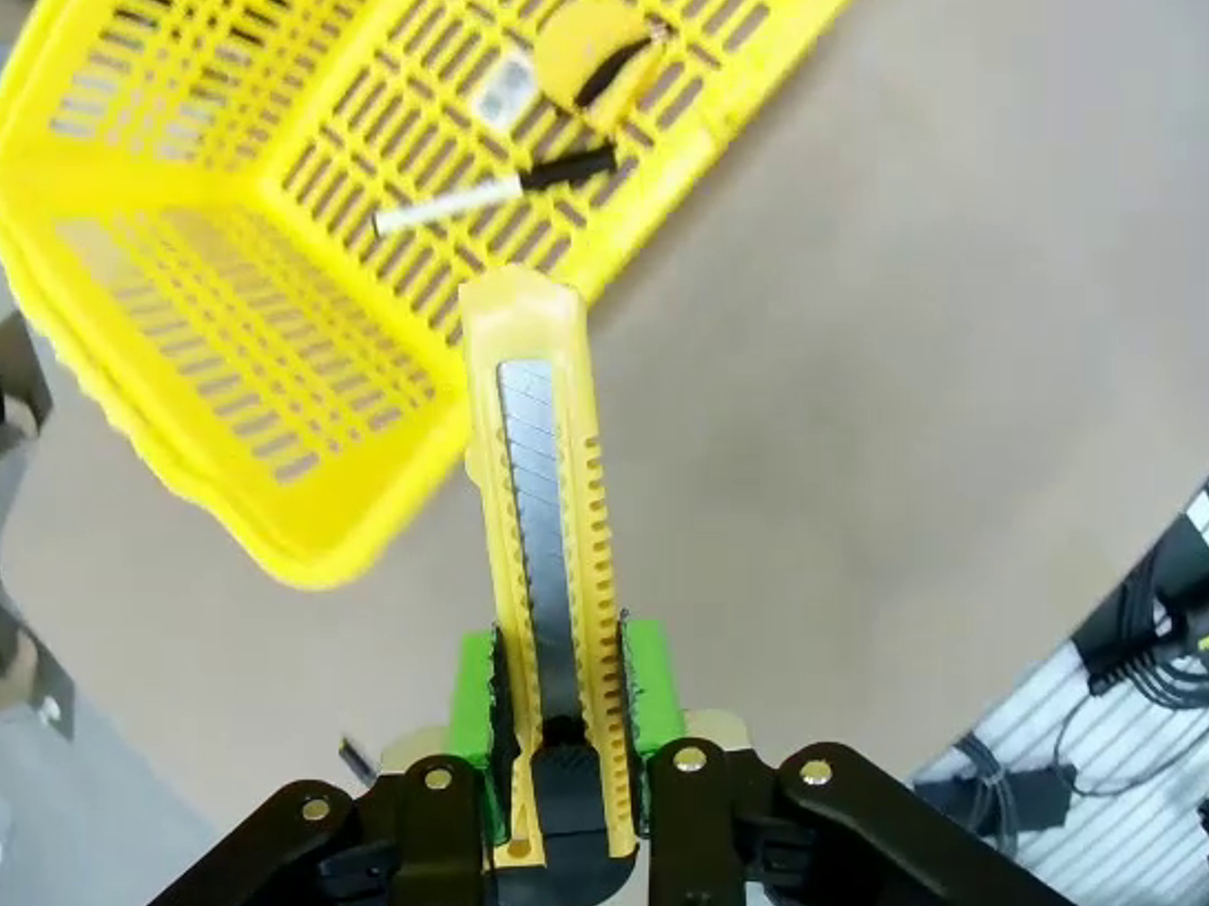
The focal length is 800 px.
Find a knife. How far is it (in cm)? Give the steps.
Location: (539, 495)
Endpoints: (495, 594), (615, 586)
Span in pixels = sqrt((615 - 495)^2 + (594 - 586)^2) = 120 px
Physical span ≈ 2.1 cm
Depth = focal length * physical span / span in pixels = 800 * 2.1 / 120 = 14.0 cm
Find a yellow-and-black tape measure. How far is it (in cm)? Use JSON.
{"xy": [601, 60], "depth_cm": 36.1}
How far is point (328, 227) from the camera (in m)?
0.445
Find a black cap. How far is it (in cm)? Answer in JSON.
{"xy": [574, 167], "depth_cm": 38.7}
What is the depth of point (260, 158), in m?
0.433
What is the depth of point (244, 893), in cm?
8.4
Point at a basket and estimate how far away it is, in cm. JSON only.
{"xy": [184, 315], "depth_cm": 33.4}
